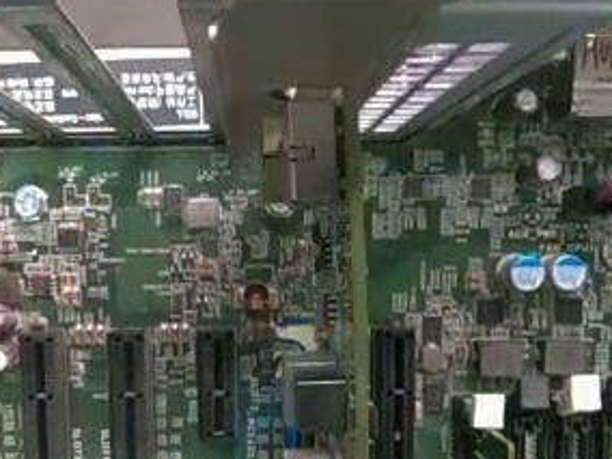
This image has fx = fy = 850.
Is it the spot at pixel (223, 151) or the spot at pixel (335, 110) that's closer to the camera? Answer in a sentence. The closer one is the spot at pixel (335, 110).
Tell me how far into the scene the green motherboard at (143, 248) sits, measured from the camera. In cm, please. Tell me briefly. 19.7 cm from the camera.
At what distance from the camera does the spot at pixel (212, 285) appear in cm? Tell me briefly. Maybe 19.8 cm.
What's the z-distance of the spot at pixel (367, 212) from the camera in cm? Answer in a sentence. The depth is 20.2 cm.
please estimate depth for the spot at pixel (5, 352)
In cm, please. Tell me briefly. Maybe 18.5 cm.
the spot at pixel (388, 195) further than 40 cm from cam no
